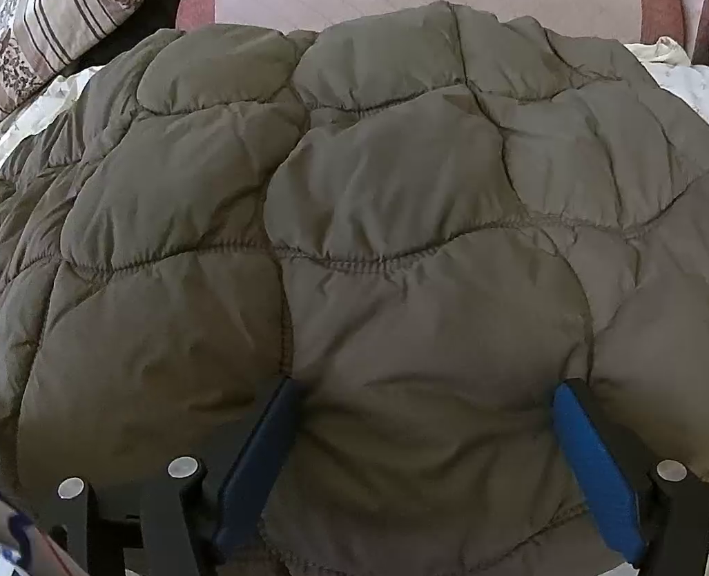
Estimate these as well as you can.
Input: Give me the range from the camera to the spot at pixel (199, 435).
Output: 0.105 meters
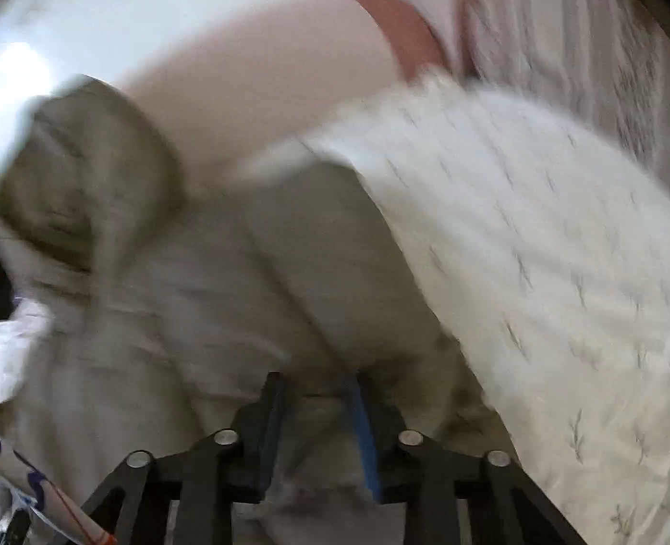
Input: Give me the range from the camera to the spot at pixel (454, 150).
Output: 0.206 meters
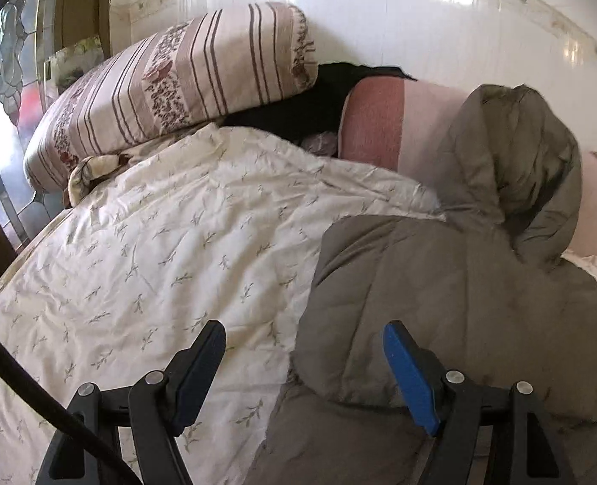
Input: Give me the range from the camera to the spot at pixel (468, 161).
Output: 0.278 meters
